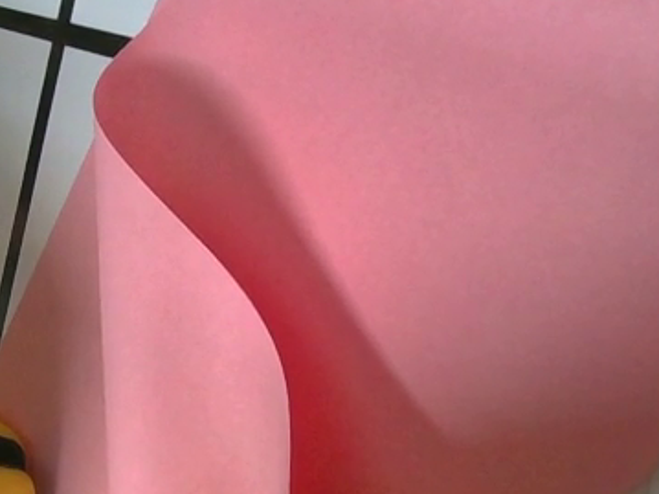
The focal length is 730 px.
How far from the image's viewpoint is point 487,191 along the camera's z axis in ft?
0.283

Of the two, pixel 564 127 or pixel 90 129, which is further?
pixel 90 129

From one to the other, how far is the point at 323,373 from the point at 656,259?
4.2 centimetres

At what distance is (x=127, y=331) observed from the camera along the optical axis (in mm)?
115

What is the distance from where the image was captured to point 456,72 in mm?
89

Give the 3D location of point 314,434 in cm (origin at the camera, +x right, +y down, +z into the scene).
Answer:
(-0.2, 2.5, 9.6)

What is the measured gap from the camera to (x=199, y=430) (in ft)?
0.345

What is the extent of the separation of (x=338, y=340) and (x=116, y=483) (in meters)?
0.050

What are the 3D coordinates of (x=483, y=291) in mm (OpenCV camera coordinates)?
(18, 5, 86)

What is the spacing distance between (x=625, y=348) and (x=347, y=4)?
5.5 centimetres

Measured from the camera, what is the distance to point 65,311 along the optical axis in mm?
126

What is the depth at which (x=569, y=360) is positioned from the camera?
80mm

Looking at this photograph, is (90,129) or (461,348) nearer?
(461,348)

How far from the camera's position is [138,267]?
11.4cm

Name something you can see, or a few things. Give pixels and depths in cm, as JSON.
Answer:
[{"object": "paper", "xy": [514, 190], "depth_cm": 8.5}]

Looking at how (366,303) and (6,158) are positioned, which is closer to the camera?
(366,303)

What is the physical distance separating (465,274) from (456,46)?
0.027 metres

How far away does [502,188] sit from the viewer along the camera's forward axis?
0.085m
